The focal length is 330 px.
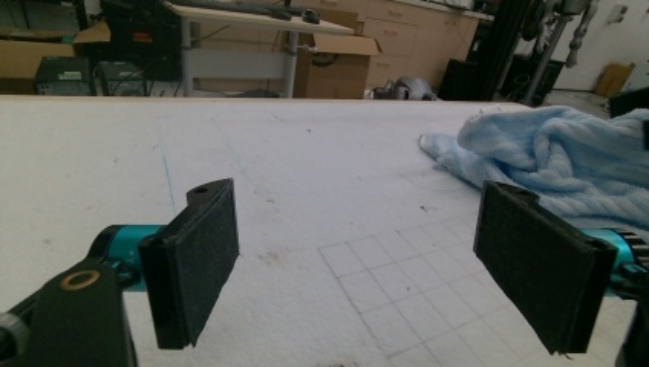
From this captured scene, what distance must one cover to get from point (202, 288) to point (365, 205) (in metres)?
0.179

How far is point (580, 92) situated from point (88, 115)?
15.959 ft

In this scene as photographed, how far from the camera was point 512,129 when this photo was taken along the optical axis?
28.9cm

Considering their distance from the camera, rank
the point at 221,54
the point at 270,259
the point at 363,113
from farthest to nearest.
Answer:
the point at 221,54
the point at 363,113
the point at 270,259

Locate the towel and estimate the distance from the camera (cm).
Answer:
(553,158), 27.5 cm

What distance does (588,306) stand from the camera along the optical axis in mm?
62

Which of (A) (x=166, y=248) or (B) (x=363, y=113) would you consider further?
(B) (x=363, y=113)

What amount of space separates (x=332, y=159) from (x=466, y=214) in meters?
0.121

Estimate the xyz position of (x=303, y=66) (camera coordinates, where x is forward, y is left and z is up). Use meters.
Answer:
(2.376, 0.150, 0.839)

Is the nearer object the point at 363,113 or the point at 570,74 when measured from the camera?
the point at 363,113

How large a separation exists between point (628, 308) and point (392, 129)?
0.881ft

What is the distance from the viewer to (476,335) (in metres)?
0.160

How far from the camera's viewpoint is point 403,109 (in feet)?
1.590

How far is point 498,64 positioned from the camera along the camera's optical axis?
5.330ft

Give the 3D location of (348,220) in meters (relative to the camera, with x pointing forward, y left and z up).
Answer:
(0.226, -0.016, -0.025)

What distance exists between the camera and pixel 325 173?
279 millimetres

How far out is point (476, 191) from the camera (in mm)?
291

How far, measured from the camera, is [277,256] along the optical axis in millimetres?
186
